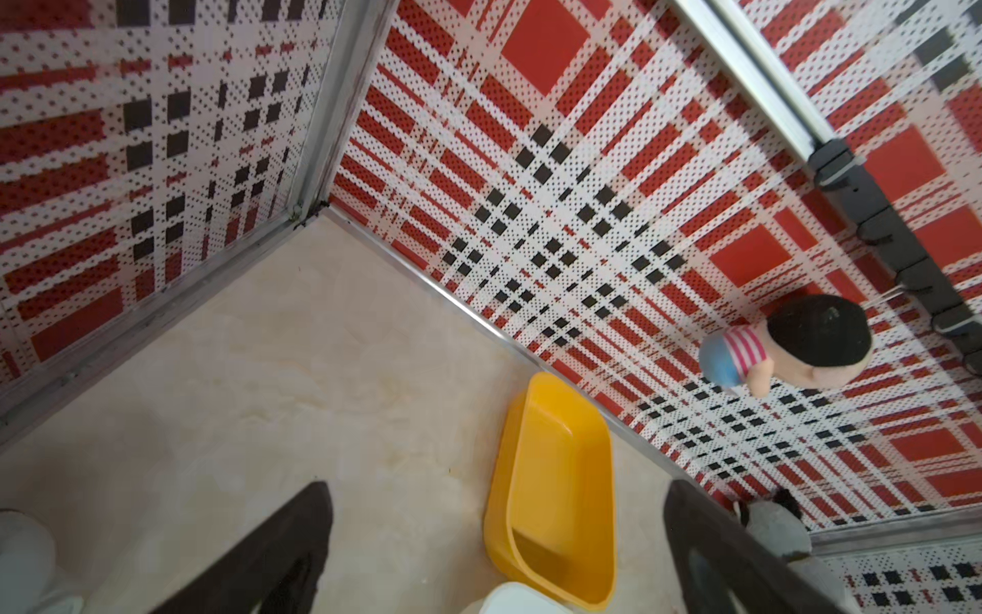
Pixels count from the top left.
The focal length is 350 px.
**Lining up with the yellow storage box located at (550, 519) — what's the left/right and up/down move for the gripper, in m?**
Right by 0.074 meters, then down by 0.361 meters.

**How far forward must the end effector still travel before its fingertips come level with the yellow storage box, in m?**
0.227 meters.

